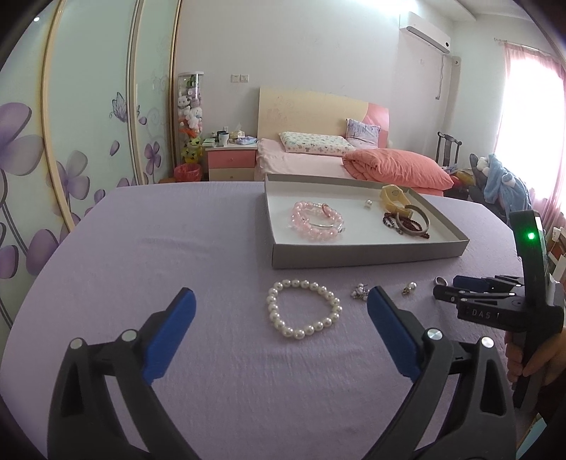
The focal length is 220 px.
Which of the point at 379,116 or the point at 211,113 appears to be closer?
the point at 211,113

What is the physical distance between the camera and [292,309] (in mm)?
192

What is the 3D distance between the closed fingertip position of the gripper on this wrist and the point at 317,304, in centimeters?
8.5

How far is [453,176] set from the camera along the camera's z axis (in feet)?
5.76

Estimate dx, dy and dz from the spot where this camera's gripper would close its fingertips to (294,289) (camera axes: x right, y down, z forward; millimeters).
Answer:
(13, 24, 82)

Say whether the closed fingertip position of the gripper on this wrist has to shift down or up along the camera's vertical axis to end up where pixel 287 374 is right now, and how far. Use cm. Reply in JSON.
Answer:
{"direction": "down", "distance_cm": 7.5}

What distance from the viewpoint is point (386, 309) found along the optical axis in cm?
8.5

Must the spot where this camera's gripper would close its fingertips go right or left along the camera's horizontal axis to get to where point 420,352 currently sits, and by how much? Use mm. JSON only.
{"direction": "right", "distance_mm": 50}

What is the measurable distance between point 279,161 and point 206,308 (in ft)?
4.80

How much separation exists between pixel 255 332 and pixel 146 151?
1676 millimetres

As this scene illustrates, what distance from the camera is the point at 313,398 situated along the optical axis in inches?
4.86

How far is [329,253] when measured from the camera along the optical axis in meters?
0.23

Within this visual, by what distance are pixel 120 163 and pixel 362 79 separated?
7.801ft

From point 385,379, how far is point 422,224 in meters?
0.32

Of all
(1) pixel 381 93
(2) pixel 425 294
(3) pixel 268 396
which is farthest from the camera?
(1) pixel 381 93

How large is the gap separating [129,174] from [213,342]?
1.43 metres

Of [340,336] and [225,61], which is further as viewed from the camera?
[225,61]

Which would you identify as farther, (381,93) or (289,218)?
(381,93)

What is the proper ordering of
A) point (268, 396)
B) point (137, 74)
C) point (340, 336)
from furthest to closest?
point (137, 74), point (340, 336), point (268, 396)

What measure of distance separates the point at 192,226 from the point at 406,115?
2870 millimetres

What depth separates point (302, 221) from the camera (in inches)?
11.78

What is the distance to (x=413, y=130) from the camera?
2238 millimetres

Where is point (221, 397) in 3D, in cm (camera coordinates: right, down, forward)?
(-4.3, 12.0, 11.8)

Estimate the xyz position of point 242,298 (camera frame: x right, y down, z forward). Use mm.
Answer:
(-37, 65, 198)

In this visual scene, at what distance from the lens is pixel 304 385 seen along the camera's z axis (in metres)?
0.13

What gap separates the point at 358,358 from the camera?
0.15m

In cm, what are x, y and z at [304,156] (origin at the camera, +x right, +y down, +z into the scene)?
(17.6, -60.3, 168.0)
